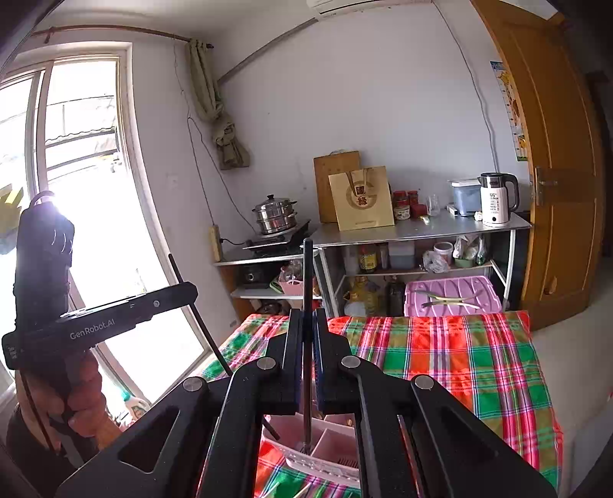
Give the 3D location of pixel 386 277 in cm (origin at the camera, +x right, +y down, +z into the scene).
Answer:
(54.7, 13.9, 151.6)

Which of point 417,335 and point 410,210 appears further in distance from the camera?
point 410,210

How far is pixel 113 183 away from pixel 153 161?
419 millimetres

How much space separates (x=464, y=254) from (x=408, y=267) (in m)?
0.38

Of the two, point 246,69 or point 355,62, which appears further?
point 246,69

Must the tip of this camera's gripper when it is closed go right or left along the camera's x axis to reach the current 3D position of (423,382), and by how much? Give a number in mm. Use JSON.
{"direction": "right", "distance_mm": 39}

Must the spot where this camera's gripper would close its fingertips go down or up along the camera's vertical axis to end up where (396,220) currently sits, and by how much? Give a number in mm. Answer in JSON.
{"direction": "up", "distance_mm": 249}

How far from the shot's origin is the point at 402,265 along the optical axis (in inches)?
54.59

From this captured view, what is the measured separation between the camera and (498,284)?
1.03 meters

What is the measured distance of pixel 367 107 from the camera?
122.0 cm

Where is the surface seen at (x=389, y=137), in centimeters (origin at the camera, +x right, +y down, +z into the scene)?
(52.0, -73.4, 125.3)

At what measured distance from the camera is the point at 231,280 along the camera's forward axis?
5.335 feet

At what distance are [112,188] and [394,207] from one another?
1.83 metres

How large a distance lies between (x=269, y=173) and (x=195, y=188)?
554 millimetres

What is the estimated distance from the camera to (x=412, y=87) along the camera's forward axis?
3.454 feet

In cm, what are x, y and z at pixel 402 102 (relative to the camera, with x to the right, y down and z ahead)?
(59.8, -94.3, 112.1)

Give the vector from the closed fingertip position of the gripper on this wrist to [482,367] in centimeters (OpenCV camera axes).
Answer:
(33.9, 17.5, 18.8)

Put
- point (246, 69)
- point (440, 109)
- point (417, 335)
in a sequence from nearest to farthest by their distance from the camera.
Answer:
point (417, 335) → point (440, 109) → point (246, 69)

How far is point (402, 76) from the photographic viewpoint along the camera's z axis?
1041 millimetres

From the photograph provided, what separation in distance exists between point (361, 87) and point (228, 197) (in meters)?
1.19

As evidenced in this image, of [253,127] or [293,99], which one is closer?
[293,99]

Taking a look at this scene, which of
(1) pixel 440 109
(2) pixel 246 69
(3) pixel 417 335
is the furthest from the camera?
(2) pixel 246 69

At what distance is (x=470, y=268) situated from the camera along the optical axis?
117.7 cm

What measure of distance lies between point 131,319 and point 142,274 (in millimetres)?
1616

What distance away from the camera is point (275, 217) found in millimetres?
1401

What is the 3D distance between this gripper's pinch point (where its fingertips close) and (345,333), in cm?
45.2

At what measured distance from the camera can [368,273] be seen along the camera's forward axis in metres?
1.49
